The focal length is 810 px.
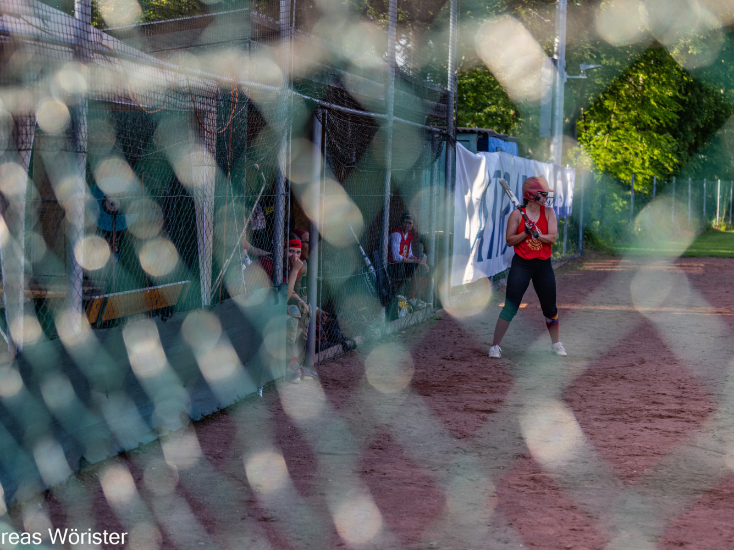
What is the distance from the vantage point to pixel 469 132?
50.5 ft

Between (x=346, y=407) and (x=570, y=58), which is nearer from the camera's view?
(x=346, y=407)

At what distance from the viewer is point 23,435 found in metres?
4.23

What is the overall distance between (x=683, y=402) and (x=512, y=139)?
12.3m

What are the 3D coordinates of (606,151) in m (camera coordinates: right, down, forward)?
(7.61, -3.92, 25.89)

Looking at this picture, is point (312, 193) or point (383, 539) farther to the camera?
point (312, 193)

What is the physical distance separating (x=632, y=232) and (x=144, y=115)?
26579 mm

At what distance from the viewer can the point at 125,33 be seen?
955 centimetres

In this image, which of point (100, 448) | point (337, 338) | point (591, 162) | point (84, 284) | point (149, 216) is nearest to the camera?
point (100, 448)

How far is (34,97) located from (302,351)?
11.4 ft

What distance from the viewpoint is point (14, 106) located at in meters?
5.01

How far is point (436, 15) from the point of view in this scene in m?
16.3

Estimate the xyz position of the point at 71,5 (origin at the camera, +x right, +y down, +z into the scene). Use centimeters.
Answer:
(-328, -300, 894)

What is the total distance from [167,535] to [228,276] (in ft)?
10.8

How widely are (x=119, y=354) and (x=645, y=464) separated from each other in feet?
10.9

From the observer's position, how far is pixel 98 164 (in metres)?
5.79

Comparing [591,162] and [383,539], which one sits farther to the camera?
[591,162]

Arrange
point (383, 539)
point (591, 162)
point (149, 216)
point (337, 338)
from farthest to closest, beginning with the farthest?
1. point (591, 162)
2. point (337, 338)
3. point (149, 216)
4. point (383, 539)

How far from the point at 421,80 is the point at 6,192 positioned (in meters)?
6.53

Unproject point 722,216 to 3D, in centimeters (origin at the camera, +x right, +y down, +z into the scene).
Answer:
(1680, -278, 3849)

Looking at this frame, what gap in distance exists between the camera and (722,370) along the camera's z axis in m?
7.87

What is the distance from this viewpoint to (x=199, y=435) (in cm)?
551

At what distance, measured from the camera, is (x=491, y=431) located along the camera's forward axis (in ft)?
18.9
